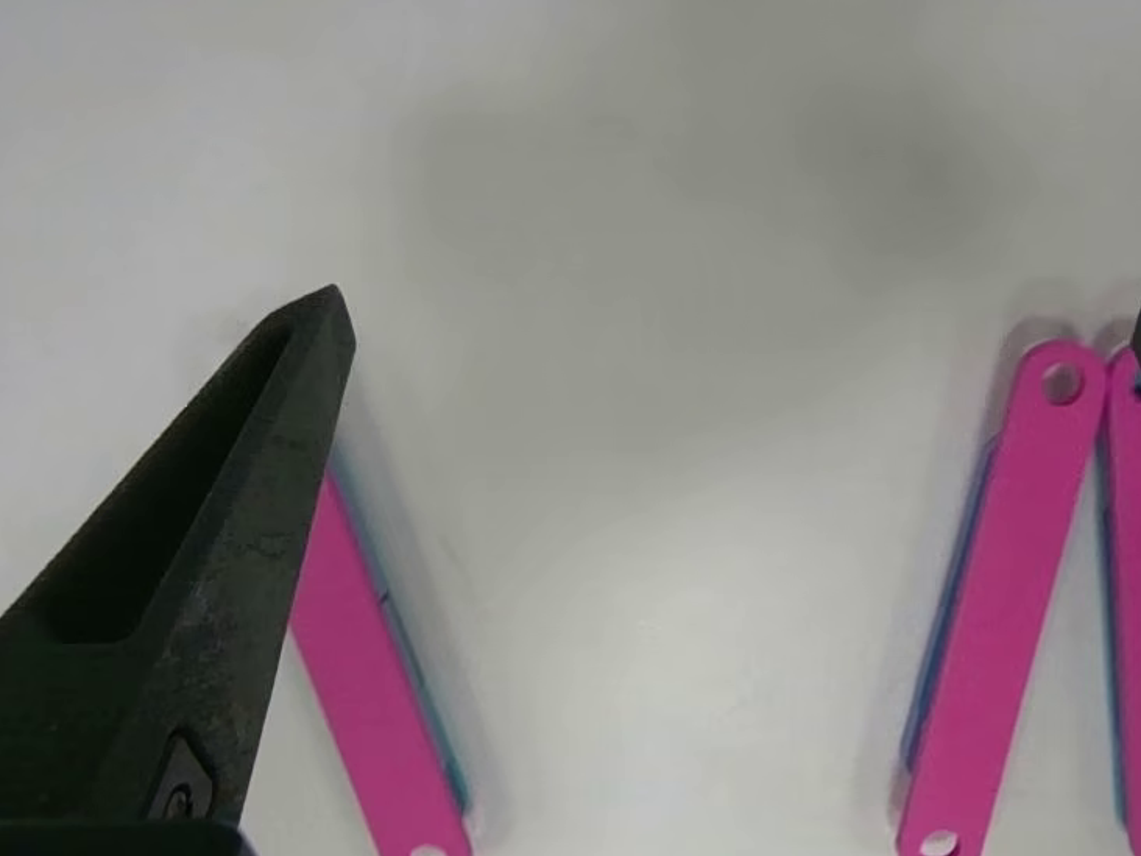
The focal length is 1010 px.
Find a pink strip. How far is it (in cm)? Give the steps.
Pixel: (1042, 449)
Edges: (954, 599), (1041, 623)
Span in the image = √((1041 - 954)² + (623 - 599)²) = 90 px
True span ≈ 2.0 cm
Distance = focal length × true span / span in the image = 1010 × 2.0 / 90 = 22.4 cm
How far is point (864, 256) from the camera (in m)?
0.222
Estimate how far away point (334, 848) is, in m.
0.240
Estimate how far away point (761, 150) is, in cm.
21.8
